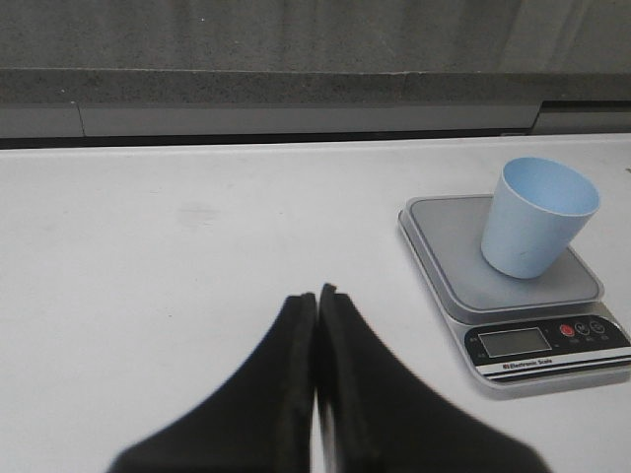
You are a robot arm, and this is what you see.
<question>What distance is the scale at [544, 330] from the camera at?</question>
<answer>39.6 centimeters</answer>
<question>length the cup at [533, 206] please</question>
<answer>10.0 centimeters</answer>
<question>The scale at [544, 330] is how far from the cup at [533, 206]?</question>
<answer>10.9 centimeters</answer>
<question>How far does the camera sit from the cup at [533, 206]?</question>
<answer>35.9 centimeters</answer>
